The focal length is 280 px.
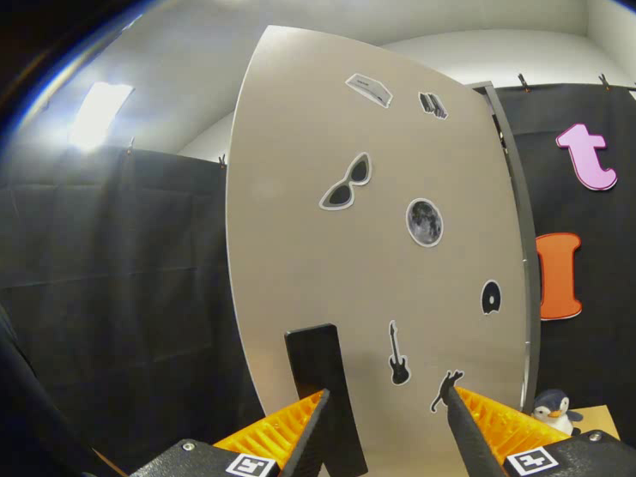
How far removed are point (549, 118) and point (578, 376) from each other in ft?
3.467

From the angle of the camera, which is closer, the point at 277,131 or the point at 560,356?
the point at 277,131

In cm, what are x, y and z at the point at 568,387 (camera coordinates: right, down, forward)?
(76.7, 52.9, 49.5)

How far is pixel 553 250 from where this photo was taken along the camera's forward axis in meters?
0.649

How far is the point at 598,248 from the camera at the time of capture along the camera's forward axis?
54.0 centimetres

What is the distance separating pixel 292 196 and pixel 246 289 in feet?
0.211

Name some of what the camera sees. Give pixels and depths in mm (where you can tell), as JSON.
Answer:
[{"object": "round moon", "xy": [426, 221]}, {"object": "shoe cabinet door", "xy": [348, 301], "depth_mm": 166}, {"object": "small plush penguin", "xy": [553, 409]}, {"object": "guitar", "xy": [396, 359]}, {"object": "disc", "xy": [491, 297]}]

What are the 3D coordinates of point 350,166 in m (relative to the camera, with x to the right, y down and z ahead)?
(0.020, -0.056, 0.184)

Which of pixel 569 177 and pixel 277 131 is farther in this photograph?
pixel 569 177

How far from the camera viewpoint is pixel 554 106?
65.4cm

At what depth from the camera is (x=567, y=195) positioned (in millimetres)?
635

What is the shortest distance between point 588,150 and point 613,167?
0.113 metres

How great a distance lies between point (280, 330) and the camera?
141mm

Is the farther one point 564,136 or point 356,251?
point 564,136

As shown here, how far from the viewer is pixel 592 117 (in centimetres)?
54.9

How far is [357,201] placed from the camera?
0.182 m

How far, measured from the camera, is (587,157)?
579mm

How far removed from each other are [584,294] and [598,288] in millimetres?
55
